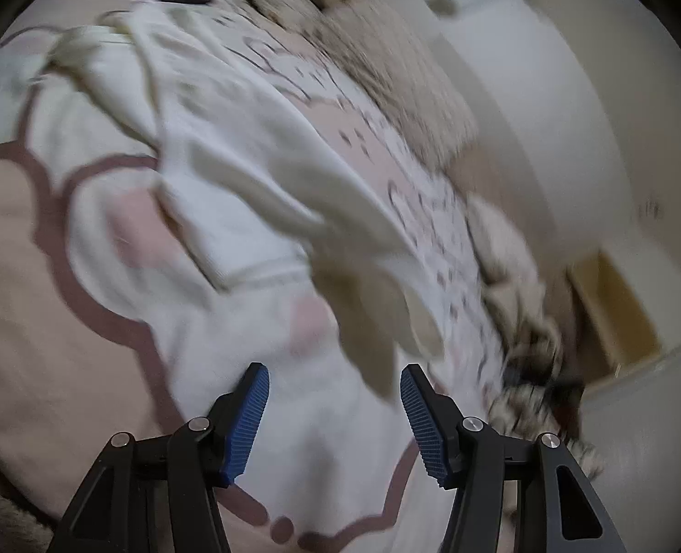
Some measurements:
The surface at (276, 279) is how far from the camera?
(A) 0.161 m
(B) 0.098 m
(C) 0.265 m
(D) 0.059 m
(A)
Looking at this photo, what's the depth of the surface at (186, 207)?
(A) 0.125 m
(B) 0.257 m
(A)
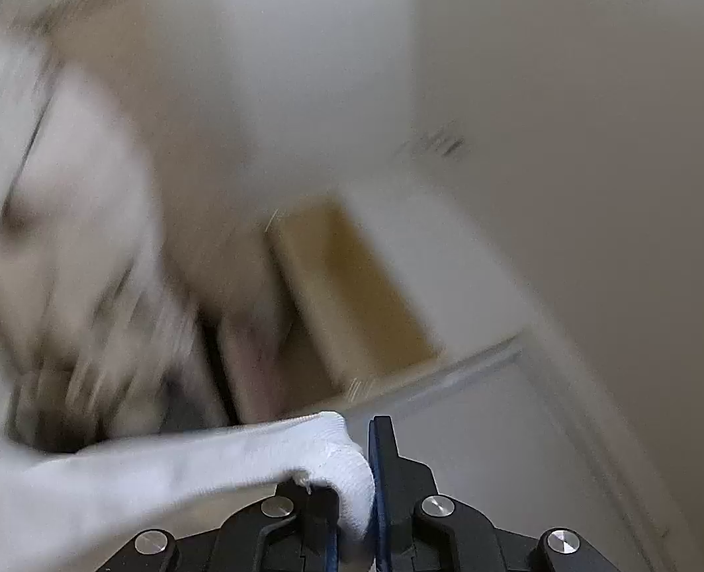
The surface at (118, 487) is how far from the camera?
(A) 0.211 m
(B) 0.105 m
(B)
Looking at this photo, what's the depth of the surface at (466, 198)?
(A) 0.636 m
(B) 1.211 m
(B)
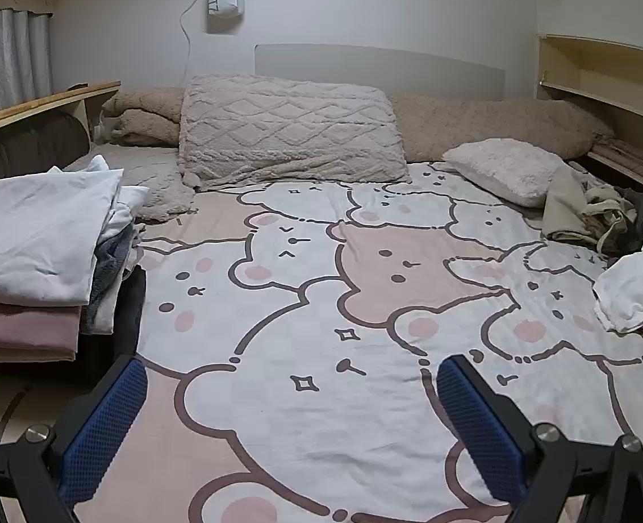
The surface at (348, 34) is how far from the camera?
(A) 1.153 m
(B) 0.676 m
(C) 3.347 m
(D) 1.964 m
(A)
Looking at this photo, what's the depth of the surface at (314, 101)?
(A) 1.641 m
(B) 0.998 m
(B)
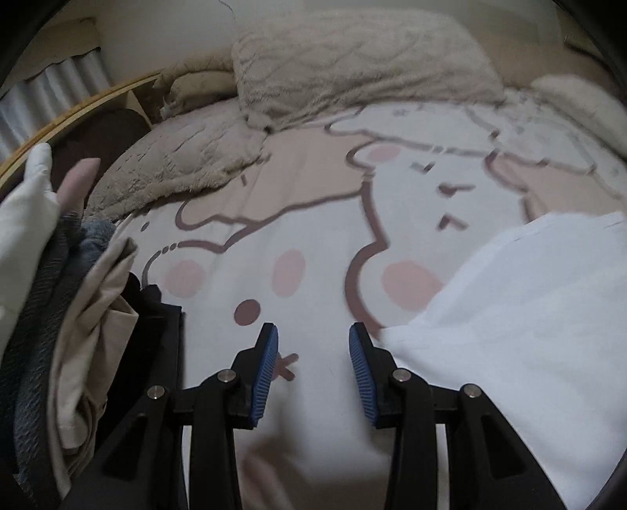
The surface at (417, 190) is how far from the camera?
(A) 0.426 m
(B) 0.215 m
(B)
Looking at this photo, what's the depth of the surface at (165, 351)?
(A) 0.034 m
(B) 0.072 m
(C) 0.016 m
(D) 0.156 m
(D)
